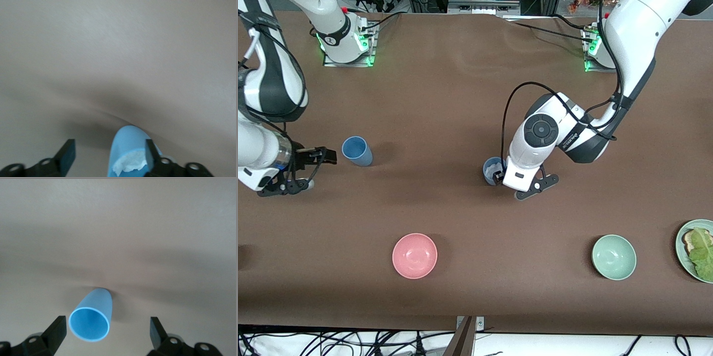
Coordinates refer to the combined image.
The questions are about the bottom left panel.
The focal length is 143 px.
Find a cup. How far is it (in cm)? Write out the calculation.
Position in the image: (91, 316)
Endpoints: (78, 337), (111, 296)
Size in the image = sqrt((111 - 78)^2 + (337 - 296)^2) = 53 px
Physical size ≈ 11.1 cm
Distance from the camera = focal length * physical size / size in the image = 143 * 11.1 / 53 = 29.9 cm
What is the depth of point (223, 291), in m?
0.327
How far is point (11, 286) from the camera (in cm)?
38.0
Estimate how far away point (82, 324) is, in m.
0.300
